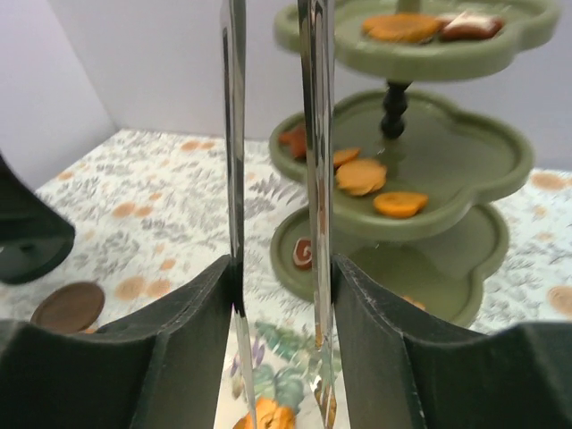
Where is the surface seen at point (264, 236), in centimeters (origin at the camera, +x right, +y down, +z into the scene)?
(-3.0, 2.5, 48.3)

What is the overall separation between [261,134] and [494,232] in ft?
1.42

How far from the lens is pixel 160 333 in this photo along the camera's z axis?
0.07 metres

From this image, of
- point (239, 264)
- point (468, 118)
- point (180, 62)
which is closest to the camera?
point (239, 264)

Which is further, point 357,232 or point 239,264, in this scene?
point 357,232

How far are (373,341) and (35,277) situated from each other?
1.820 ft

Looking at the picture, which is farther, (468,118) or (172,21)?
(172,21)

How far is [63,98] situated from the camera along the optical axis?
2.372ft

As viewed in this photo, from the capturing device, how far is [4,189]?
277 millimetres

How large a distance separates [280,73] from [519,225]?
1.340ft

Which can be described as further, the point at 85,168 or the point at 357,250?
the point at 85,168

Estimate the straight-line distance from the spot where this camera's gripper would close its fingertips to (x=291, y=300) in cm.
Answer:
26.0

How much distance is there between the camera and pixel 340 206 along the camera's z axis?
0.28m

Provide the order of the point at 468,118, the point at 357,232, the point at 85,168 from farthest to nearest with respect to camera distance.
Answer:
1. the point at 85,168
2. the point at 468,118
3. the point at 357,232

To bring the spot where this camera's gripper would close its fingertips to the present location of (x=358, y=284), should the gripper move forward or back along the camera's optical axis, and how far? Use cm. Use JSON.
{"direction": "back", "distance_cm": 4.2}

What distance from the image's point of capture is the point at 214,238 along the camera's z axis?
0.49 meters

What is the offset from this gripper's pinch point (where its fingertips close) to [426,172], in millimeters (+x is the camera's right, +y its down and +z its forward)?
(126, -60, 162)

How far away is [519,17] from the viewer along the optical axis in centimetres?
25.1

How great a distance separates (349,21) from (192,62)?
41.3 centimetres

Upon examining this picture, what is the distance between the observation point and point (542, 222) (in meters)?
0.42

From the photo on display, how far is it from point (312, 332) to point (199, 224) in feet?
0.81

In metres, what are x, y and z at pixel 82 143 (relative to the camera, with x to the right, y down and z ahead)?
(-0.458, -0.168, 0.783)

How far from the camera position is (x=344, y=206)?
0.29 m

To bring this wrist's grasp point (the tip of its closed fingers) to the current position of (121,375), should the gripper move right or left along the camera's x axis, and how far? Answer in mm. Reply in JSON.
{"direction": "left", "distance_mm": 23}

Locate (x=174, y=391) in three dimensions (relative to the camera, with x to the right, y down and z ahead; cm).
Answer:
(-2.3, 3.5, 7.1)

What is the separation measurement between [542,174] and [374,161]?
0.33 metres

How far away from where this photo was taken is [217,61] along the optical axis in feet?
1.96
